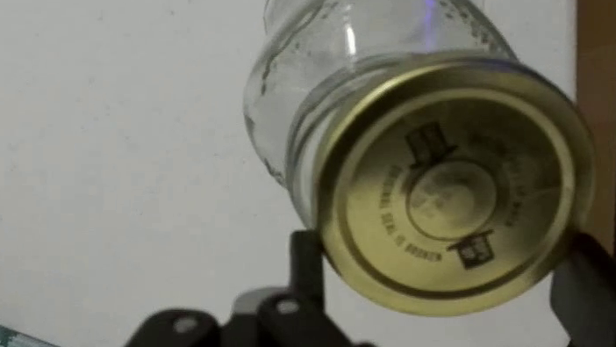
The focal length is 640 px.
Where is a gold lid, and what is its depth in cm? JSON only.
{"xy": [454, 160], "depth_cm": 14.7}
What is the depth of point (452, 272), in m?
0.157
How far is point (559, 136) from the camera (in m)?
0.145
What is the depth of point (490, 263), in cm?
15.6
